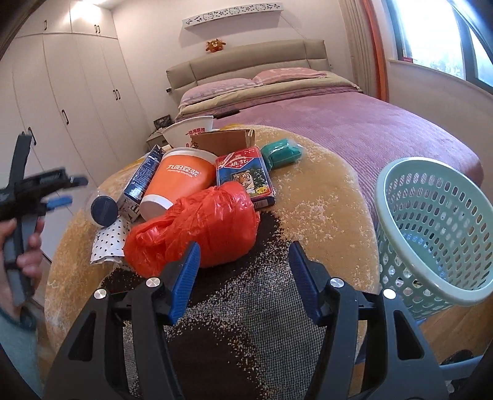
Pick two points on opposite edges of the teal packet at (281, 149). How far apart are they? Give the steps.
Physical size ≈ 3.6 cm
Opposite edges: (278, 140), (287, 165)
Size in the image = √((287 − 278)² + (165 − 140)²) = 27 px
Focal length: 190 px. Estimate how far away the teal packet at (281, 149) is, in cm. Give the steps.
Depth = focal length × physical size ÷ size in the image = 190 × 3.6 ÷ 27 = 25.3 cm
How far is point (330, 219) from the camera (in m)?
0.166
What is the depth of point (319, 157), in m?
0.243
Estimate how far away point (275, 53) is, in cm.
162.0
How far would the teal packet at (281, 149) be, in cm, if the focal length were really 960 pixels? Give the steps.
Depth = focal length × physical size ÷ size in the image = 960 × 3.6 ÷ 27 = 128.0 cm
